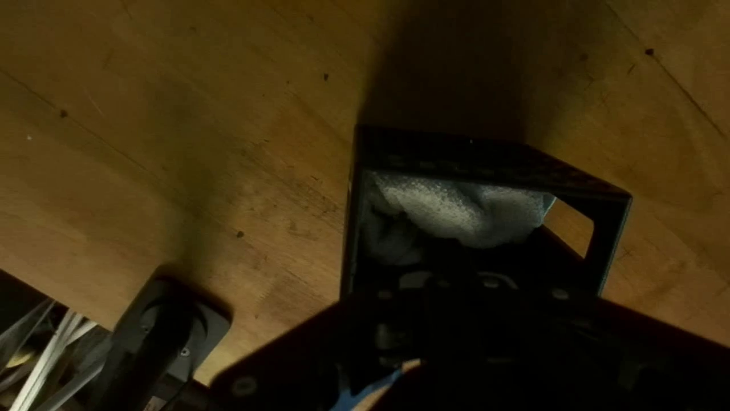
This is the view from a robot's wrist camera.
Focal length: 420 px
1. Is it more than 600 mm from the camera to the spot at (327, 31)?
No.
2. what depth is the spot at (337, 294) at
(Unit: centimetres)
36.7 cm.
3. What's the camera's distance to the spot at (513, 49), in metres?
0.303 m.
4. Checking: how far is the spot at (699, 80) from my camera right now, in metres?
0.313 m.
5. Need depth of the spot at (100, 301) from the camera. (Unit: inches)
14.3 in.
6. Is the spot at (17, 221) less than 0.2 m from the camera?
No.
